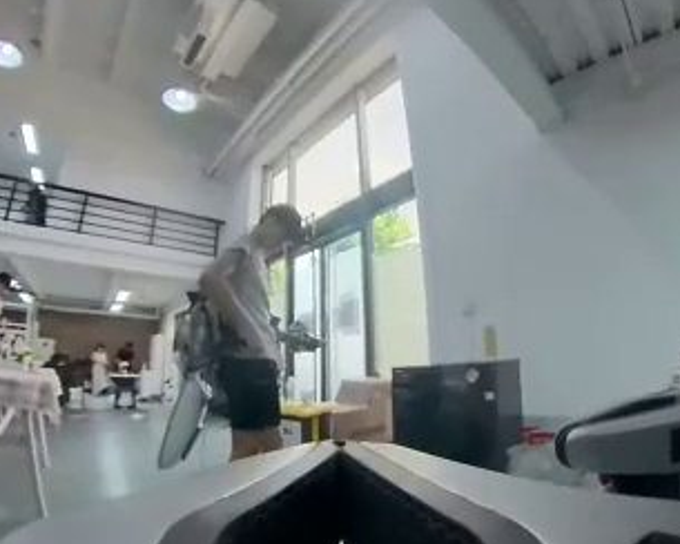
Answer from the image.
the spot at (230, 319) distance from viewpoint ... 1.32 metres
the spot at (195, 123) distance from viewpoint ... 6.05 metres
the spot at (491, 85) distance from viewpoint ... 2.42 metres
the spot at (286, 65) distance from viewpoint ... 4.93 metres
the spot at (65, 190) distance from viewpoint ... 4.75 metres
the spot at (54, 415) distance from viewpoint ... 1.25 metres
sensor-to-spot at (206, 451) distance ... 2.81 metres
